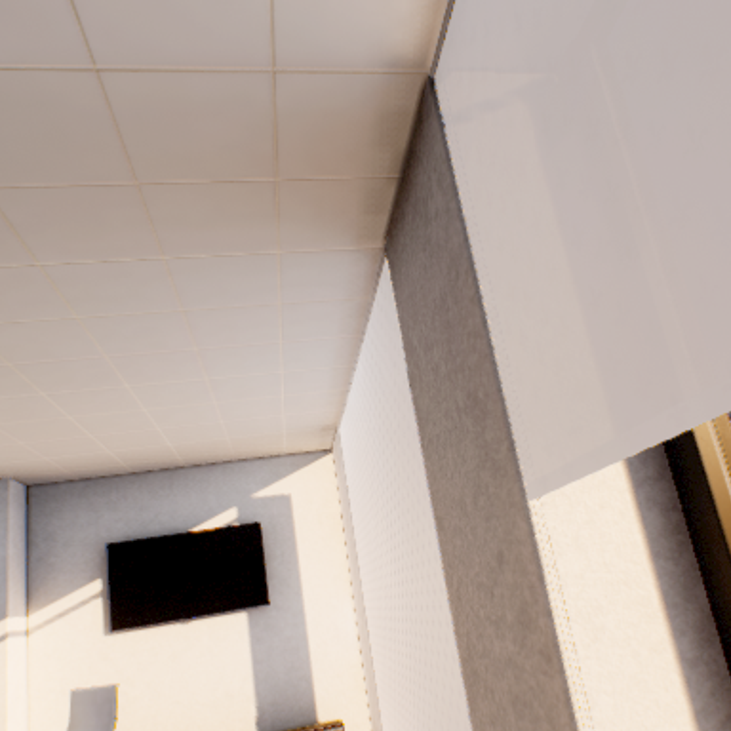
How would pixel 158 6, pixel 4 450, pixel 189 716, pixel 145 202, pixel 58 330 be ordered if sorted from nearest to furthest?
pixel 158 6 < pixel 145 202 < pixel 58 330 < pixel 4 450 < pixel 189 716

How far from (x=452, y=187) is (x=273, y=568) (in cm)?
499

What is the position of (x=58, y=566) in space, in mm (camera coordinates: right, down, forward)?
(-2900, 1927, 5818)

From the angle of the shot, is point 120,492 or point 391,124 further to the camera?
point 120,492

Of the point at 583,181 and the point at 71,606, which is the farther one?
the point at 71,606

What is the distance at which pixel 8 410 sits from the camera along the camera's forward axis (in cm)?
419

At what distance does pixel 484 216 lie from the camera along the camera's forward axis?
1.86 m

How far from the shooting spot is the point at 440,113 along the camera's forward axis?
1986 mm

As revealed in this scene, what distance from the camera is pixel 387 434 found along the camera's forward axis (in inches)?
224

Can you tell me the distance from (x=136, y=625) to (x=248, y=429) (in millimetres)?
2174

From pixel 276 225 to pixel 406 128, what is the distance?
2.37 feet

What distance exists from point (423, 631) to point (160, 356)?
3121mm

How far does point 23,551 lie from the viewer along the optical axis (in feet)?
18.9

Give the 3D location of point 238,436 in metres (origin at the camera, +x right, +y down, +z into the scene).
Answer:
(-1.13, 0.67, 5.57)

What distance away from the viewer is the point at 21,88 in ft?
6.29

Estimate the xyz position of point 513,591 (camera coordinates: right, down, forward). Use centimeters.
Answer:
(43, 65, 167)

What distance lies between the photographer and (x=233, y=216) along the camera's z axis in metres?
2.60

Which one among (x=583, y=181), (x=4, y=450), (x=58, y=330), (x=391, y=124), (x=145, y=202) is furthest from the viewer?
(x=4, y=450)

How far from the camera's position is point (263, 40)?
187 cm

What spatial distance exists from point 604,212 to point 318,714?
541 centimetres

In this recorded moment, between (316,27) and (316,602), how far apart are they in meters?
5.28

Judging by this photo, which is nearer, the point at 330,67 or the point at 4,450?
the point at 330,67

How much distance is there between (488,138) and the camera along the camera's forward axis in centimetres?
198
